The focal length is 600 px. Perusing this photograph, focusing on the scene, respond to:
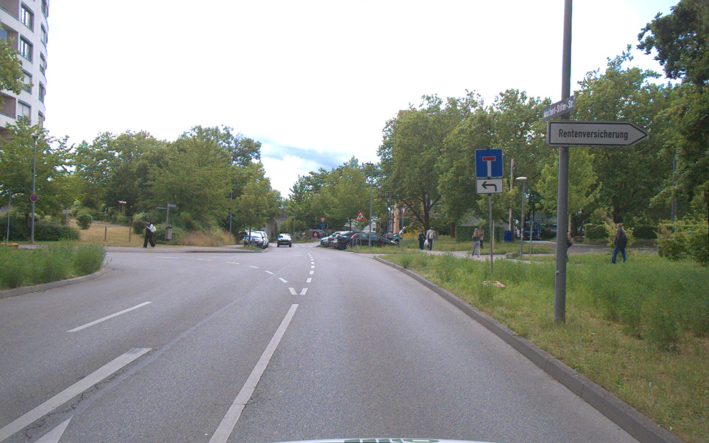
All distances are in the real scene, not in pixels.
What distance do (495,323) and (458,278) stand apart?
5267mm

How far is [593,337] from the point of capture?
7.46 m

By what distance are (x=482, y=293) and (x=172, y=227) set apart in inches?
1311

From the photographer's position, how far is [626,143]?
844cm

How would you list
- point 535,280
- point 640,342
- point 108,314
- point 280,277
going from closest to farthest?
1. point 640,342
2. point 108,314
3. point 535,280
4. point 280,277

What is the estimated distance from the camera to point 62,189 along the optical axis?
126 feet

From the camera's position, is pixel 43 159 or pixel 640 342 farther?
pixel 43 159

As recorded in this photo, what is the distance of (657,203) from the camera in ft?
51.4

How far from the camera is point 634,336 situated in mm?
7535

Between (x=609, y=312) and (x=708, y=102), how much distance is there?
327 centimetres

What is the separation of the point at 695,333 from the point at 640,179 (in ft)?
124

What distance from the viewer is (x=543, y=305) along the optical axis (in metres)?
9.74

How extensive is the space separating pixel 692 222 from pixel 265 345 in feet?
73.2

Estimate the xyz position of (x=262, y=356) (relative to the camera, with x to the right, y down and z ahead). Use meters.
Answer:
(-1.13, 1.52, 6.88)

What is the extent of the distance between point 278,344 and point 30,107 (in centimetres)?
5691

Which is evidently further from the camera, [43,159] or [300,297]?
[43,159]

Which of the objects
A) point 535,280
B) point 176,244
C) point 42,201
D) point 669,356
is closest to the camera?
point 669,356

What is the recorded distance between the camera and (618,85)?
141 feet

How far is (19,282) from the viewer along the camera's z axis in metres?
11.8

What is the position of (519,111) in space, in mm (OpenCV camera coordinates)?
(14453, -9219, 54161)

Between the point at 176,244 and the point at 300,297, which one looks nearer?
the point at 300,297

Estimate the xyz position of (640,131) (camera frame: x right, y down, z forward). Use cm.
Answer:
(396, -116, 844)

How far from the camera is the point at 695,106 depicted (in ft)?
25.7
